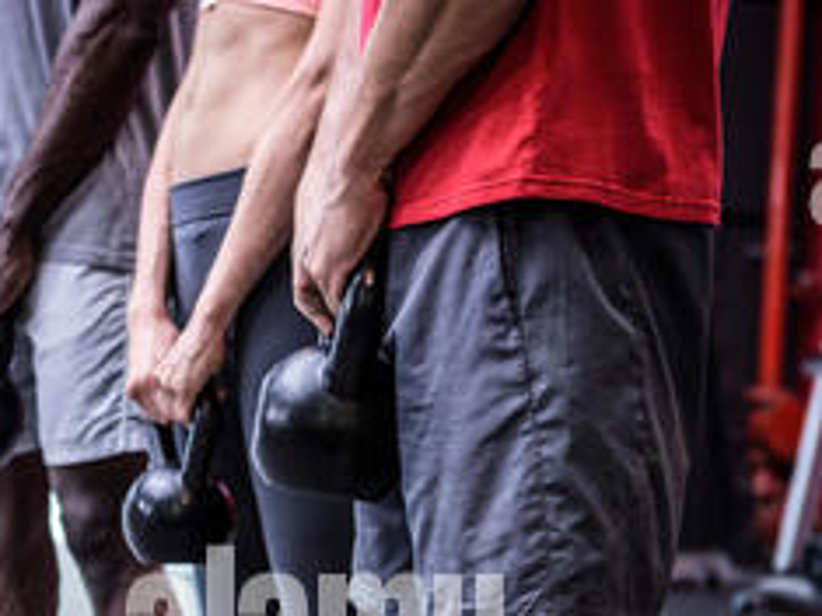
Operator: What's the distance to the black kettlebell at (334, 407) from the camera position? Use a full sentence.
Robot: Seen from the camera, the black kettlebell at (334, 407) lies at a depth of 2.16 meters.
